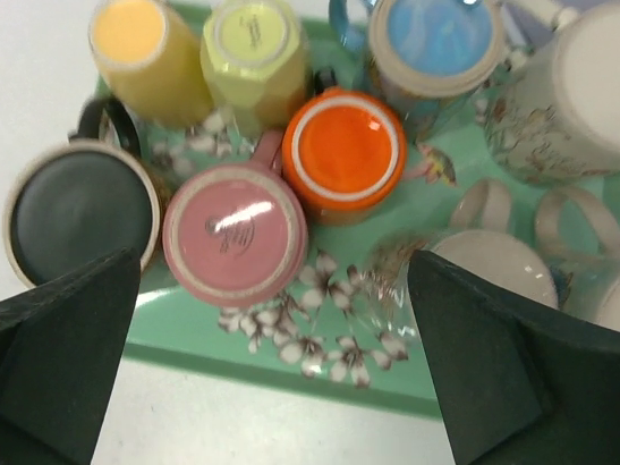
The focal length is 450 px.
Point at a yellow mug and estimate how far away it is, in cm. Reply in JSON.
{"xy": [144, 48], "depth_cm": 29.4}
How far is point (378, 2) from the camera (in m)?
0.278
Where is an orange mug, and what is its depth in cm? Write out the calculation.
Position in the image: (344, 145)
Edges: (289, 124), (392, 190)
Size in pixels = sqrt((392 - 289)^2 + (190 - 124)^2) = 122 px
Real size ≈ 8.0 cm
Distance from the camera = focal length * real size / size in pixels = 450 * 8.0 / 122 = 29.5 cm
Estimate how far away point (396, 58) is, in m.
0.269
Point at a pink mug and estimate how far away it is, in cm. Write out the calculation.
Position in the image: (235, 227)
Edges: (216, 166), (252, 303)
Size in pixels = sqrt((252 - 216)^2 + (303 - 166)^2) = 142 px
Real size ≈ 8.3 cm
Distance from the camera = focal length * real size / size in pixels = 450 * 8.3 / 142 = 26.3 cm
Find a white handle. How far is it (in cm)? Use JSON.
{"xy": [490, 206], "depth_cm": 28.4}
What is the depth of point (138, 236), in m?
0.268
